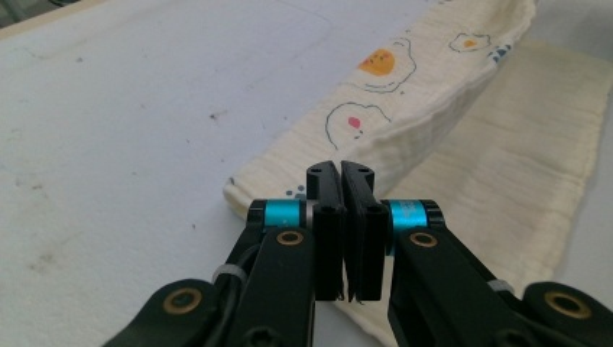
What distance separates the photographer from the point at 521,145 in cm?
21.0

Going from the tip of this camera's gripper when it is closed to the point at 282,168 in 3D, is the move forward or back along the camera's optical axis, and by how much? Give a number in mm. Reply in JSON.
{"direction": "forward", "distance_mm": 77}

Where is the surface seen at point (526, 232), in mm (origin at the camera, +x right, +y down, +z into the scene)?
(121, 32, 171)

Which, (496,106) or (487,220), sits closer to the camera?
(487,220)

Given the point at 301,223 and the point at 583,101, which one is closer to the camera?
the point at 301,223

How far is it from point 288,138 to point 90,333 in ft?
0.478

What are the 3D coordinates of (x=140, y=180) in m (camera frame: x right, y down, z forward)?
(-0.104, 0.004, 0.196)

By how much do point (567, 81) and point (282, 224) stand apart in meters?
0.289

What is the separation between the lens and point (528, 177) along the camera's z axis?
0.194 meters

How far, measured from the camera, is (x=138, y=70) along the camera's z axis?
0.887 ft

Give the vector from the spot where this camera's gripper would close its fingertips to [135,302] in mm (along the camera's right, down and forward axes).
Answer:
(-92, 55, 36)

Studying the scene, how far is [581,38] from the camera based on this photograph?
29.2cm

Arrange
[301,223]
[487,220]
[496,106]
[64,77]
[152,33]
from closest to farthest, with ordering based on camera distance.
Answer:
[301,223], [487,220], [496,106], [64,77], [152,33]

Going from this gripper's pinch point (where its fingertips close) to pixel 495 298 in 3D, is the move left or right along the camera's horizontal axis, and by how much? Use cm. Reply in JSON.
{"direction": "right", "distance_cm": 2.3}

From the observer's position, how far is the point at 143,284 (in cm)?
15.5

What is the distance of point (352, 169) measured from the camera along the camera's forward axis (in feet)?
0.351

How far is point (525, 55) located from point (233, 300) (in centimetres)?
32.7

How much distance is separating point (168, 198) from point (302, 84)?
0.135 meters

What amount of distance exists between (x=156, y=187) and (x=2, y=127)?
0.141 meters

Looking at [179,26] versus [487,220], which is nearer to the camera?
[487,220]

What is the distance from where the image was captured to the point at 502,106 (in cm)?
23.5

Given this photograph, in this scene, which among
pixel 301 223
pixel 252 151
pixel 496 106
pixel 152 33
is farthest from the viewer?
pixel 152 33

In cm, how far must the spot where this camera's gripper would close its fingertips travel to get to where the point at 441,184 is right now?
10.7

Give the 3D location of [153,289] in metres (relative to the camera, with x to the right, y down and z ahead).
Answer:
(-0.075, 0.057, 0.154)

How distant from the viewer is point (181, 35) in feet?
1.004

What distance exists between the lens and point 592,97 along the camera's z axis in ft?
0.788

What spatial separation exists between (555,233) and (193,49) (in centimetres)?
30.8
